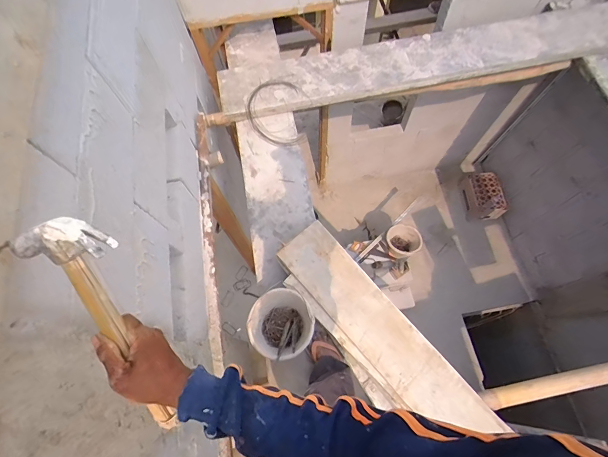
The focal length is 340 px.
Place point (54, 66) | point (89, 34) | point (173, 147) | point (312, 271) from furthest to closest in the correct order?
point (312, 271), point (173, 147), point (89, 34), point (54, 66)

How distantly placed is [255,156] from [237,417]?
1492 millimetres

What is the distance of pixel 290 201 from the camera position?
1636 mm

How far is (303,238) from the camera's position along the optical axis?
143.7 centimetres

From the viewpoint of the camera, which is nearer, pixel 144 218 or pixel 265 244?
pixel 144 218

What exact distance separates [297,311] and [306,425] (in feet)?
3.353

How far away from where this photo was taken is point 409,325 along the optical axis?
1.378 m

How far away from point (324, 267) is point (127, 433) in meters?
0.926

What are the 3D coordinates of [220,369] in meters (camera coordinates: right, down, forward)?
(-0.291, 0.494, 1.175)

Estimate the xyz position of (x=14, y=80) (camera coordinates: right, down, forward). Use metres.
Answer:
(-0.405, -0.207, 0.470)

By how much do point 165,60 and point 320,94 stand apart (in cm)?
81.7

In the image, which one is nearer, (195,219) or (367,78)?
(195,219)

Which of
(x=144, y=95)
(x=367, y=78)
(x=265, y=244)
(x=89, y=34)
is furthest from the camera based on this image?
(x=367, y=78)

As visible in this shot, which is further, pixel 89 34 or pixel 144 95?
pixel 144 95

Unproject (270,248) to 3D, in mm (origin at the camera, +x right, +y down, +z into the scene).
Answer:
(-152, 94, 1541)

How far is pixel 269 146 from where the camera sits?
1799 millimetres

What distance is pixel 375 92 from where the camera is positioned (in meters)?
1.898

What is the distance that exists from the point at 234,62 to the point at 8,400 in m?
2.076

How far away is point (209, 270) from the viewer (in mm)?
1305

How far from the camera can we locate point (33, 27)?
53.3cm

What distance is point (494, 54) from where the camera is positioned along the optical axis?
6.492ft

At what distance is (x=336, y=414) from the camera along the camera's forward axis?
1.346 ft

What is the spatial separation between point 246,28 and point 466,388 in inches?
88.42
